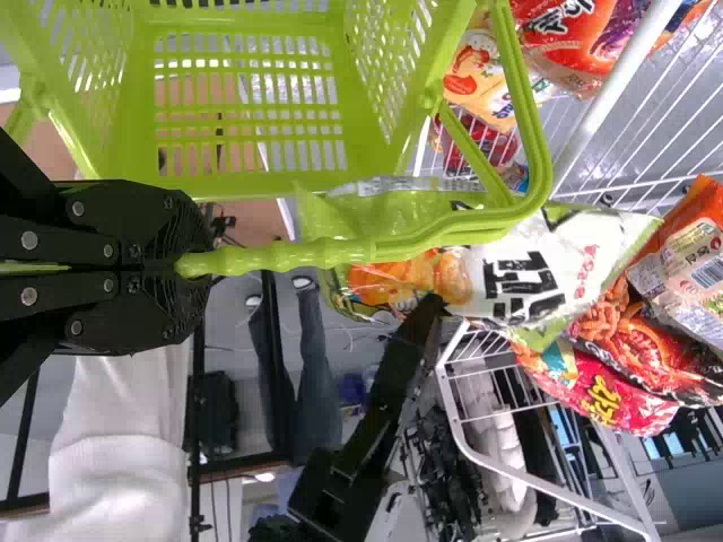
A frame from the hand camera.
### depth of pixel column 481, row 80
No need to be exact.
51 cm

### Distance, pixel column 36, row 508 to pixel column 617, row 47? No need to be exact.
211 cm

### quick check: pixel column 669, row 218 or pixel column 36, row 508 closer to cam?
pixel column 669, row 218

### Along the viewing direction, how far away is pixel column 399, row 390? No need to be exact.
30 cm

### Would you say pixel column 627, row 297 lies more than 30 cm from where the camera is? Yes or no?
yes

